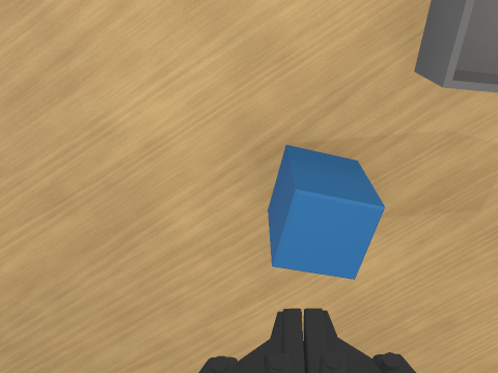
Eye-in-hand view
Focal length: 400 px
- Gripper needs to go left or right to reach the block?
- Right
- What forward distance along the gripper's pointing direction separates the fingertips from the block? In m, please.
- About 0.05 metres
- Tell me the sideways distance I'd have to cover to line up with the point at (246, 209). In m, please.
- 0.03 metres left
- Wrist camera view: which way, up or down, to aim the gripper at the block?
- Up
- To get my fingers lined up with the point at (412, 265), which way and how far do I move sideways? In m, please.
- 0.07 metres right
